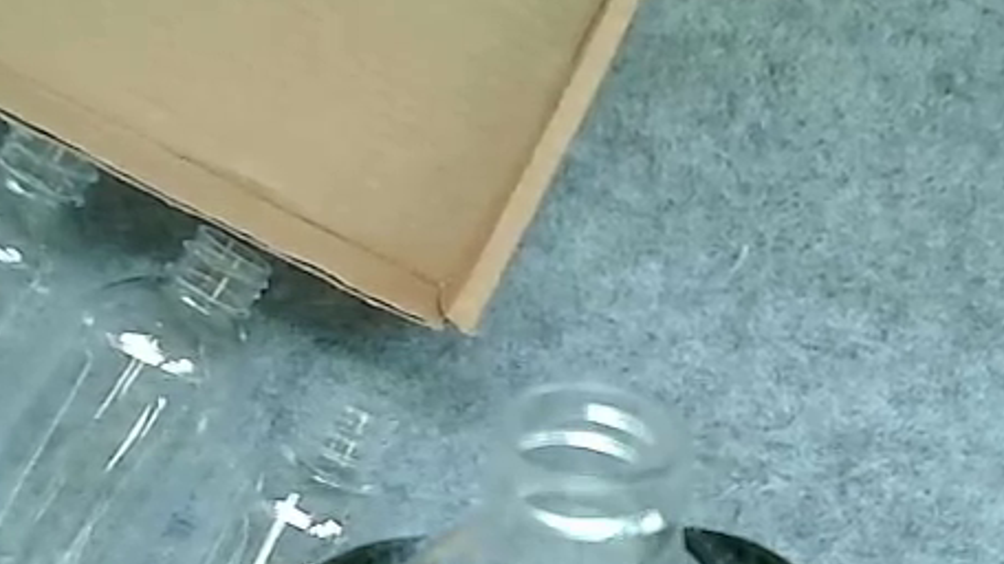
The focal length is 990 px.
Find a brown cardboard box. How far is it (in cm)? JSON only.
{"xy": [337, 42], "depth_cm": 22.9}
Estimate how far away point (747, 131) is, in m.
0.24
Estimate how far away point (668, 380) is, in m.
0.24
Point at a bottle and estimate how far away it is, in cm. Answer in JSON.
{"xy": [58, 516], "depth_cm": 24.4}
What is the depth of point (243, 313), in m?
0.23
